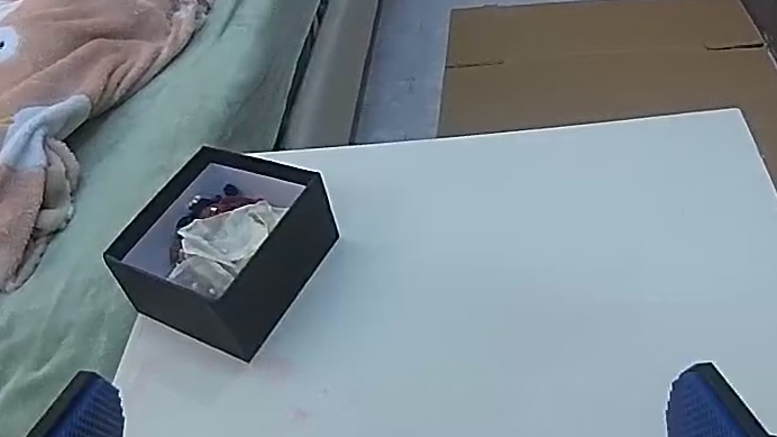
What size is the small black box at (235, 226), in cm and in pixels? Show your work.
True size ≈ 13.4 cm
Edge pixels: (165, 324), (280, 164)
Apparent size = √((280 - 165)² + (324 - 164)²) = 197 px
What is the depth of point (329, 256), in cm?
47.1
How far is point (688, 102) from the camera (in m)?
1.192
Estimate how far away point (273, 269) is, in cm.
41.8
